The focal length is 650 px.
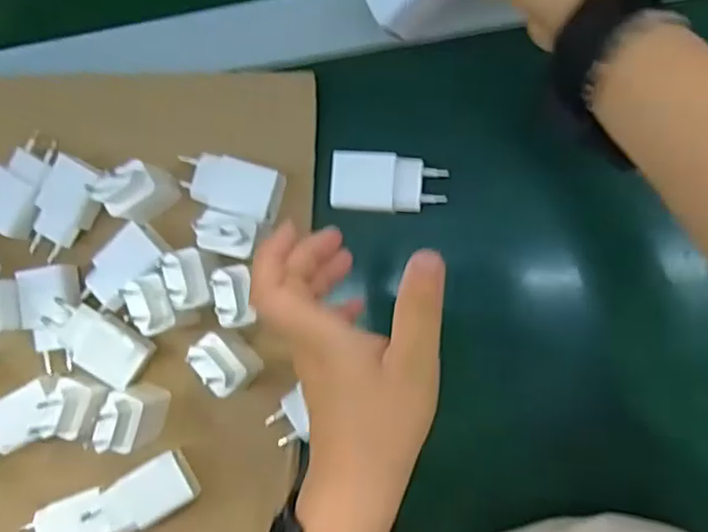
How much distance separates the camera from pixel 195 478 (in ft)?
1.566

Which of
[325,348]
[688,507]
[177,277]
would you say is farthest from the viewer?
[688,507]

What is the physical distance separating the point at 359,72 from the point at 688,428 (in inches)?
13.87

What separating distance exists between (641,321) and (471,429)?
16.0 centimetres

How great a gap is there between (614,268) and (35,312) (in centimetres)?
43.8

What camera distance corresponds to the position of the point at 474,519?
0.537 m

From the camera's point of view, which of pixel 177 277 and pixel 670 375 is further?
pixel 670 375

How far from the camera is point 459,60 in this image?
0.470 metres

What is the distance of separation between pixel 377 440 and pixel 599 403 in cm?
29.3

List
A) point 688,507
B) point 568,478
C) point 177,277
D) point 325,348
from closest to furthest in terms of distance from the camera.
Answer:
point 325,348
point 177,277
point 688,507
point 568,478

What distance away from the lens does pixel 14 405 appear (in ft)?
1.590

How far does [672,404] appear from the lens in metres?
0.478

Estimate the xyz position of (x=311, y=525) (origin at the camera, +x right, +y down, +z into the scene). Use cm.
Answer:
(-1.9, 11.6, 28.9)

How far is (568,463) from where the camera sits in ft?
1.697

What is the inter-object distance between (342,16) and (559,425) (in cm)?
35.7

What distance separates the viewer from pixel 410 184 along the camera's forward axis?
450 mm

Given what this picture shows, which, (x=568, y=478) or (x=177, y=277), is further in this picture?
(x=568, y=478)

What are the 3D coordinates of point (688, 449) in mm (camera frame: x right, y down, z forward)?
(243, 133, 470)

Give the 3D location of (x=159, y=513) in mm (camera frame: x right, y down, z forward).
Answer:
(-136, 173, 452)

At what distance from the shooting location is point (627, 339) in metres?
0.498

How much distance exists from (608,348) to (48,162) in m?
0.453

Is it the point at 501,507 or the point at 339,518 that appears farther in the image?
the point at 501,507

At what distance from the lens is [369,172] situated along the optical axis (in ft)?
1.474
